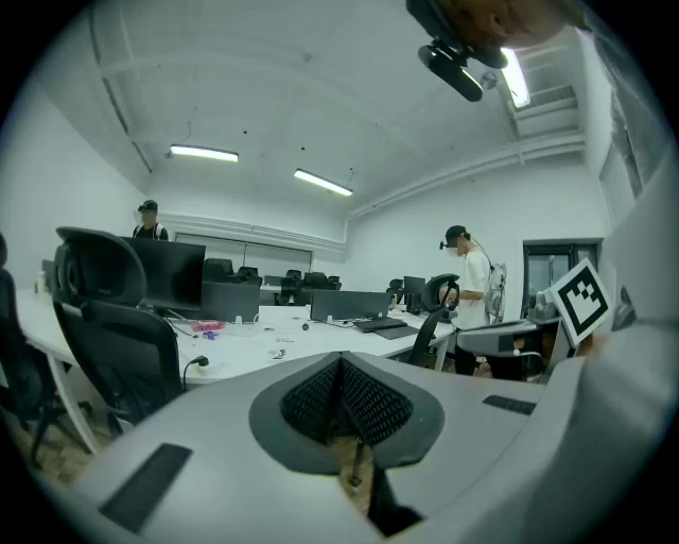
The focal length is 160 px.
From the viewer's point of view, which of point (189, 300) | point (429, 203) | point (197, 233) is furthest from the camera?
point (197, 233)

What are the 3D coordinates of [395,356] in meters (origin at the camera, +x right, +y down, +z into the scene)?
(0.304, 0.447, 0.780)

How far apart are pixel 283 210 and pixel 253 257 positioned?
140.8 centimetres

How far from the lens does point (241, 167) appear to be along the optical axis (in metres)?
2.886

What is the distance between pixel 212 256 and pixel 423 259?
14.886 ft

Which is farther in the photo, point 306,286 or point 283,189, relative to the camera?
point 283,189

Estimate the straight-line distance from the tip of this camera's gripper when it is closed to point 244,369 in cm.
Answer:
57.1

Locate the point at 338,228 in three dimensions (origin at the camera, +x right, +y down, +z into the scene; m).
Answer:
(0.011, -1.227, 4.332)

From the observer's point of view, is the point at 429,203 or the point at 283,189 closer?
the point at 429,203

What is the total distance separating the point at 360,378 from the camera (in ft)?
0.266

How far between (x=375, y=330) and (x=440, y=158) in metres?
3.140

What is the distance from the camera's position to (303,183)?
3.559 m

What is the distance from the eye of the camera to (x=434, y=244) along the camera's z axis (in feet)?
7.999

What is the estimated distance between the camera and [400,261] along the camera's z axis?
2984 millimetres

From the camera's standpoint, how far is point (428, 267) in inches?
98.24

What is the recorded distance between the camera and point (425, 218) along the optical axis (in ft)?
8.529

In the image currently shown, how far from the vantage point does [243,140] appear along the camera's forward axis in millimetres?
2203

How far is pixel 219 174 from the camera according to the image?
2.717 meters

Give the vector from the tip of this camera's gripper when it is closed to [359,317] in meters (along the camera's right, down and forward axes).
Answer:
(0.171, 0.330, 1.256)

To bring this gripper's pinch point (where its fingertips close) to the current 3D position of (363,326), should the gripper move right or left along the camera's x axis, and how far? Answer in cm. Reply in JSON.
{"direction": "right", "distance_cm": 15.9}

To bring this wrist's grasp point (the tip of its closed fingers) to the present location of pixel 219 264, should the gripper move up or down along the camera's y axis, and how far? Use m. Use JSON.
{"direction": "up", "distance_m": 0.150}

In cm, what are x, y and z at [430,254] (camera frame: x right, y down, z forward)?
(154.6, -31.9, 248.3)

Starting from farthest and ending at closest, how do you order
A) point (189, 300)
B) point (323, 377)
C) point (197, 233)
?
1. point (197, 233)
2. point (189, 300)
3. point (323, 377)

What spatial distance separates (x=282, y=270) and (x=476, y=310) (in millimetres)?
4092

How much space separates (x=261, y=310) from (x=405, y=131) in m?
3.111

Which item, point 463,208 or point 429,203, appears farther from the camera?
point 429,203

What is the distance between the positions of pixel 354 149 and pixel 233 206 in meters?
2.751
